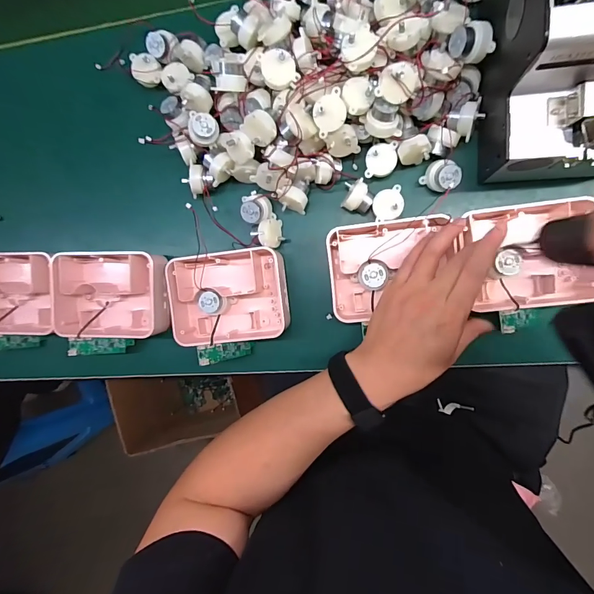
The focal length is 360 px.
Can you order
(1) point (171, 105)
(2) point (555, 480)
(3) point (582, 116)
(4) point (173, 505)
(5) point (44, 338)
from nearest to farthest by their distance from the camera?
(3) point (582, 116) < (4) point (173, 505) < (1) point (171, 105) < (5) point (44, 338) < (2) point (555, 480)

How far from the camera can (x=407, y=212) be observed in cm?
39.8

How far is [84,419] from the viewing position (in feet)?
3.681

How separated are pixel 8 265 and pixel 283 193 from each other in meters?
0.385

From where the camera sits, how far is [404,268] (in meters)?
0.331

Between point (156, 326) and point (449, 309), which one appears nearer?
point (449, 309)

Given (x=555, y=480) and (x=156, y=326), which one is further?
(x=555, y=480)

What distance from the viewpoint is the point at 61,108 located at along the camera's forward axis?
18.53 inches

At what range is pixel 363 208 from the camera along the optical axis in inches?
14.98

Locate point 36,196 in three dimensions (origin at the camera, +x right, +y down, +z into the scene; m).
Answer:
(-0.343, -0.132, 0.484)

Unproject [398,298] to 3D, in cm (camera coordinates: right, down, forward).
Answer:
(9.2, 0.1, 31.9)

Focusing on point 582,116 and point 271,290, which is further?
point 271,290

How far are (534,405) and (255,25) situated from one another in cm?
56.0

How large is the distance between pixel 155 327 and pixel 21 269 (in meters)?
0.237

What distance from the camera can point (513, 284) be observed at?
14.67 inches

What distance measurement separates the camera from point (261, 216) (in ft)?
1.318

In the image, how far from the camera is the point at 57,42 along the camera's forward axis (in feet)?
1.439

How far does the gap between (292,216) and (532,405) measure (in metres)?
0.400

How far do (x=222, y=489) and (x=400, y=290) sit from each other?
242mm

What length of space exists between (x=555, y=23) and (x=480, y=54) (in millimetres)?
96

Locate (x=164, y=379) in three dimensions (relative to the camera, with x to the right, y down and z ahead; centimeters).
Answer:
(-41.7, 26.1, 114.5)

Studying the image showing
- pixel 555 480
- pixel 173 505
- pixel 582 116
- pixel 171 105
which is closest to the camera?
pixel 582 116

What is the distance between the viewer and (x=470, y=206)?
38.4cm
